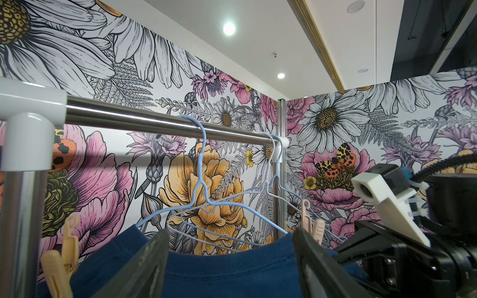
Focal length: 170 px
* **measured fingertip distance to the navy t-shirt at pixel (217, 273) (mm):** 133
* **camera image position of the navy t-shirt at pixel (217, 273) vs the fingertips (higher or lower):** lower
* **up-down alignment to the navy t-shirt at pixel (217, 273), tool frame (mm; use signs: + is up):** -123
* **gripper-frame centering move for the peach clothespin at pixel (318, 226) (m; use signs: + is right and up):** [+0.108, -0.093]
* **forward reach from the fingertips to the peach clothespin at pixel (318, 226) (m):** 0.082
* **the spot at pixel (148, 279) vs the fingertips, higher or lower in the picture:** lower
